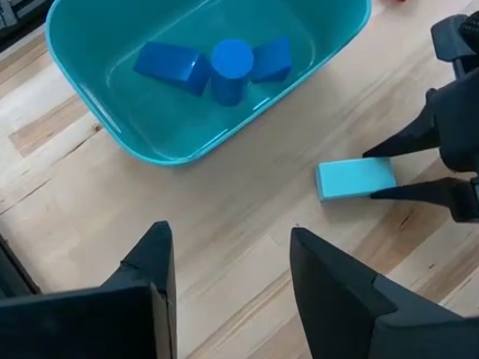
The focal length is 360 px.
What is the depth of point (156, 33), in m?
0.319
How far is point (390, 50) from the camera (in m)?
0.327
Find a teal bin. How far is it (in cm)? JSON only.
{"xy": [169, 126], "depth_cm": 30.7}
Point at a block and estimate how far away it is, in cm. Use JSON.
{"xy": [350, 178], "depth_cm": 29.3}
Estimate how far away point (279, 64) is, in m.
0.296
